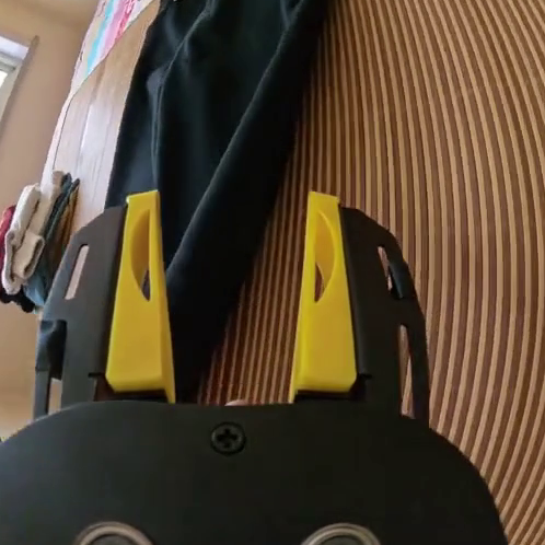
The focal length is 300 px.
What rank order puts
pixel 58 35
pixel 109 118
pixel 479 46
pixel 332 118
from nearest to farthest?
pixel 479 46 → pixel 332 118 → pixel 109 118 → pixel 58 35

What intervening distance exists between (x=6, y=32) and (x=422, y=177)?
222.7 cm

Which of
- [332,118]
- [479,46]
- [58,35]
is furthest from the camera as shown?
[58,35]

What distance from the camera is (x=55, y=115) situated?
133.9 cm

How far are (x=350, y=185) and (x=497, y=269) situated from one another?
0.122 metres

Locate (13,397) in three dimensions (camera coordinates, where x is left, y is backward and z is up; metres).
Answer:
(1.540, -1.429, -0.898)

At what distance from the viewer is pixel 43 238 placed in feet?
2.035

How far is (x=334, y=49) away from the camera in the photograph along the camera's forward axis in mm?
233

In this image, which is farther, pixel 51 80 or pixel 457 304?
pixel 51 80

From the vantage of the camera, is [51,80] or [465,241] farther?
[51,80]

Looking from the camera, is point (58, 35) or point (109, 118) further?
point (58, 35)

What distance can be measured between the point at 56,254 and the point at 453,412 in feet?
2.721

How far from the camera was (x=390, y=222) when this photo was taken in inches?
8.22

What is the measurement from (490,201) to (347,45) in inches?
7.30

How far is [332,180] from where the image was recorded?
0.238 m

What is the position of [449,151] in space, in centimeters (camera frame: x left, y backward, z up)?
(-12.4, -18.1, 7.4)

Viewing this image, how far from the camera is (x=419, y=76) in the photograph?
0.188 m

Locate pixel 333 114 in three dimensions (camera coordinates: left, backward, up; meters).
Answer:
(-0.056, -0.236, 0.131)

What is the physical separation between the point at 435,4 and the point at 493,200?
168 mm

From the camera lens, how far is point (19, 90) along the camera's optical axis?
1136 millimetres

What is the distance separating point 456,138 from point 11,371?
2211 mm

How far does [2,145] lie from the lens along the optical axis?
45.68 inches

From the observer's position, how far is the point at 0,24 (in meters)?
0.899
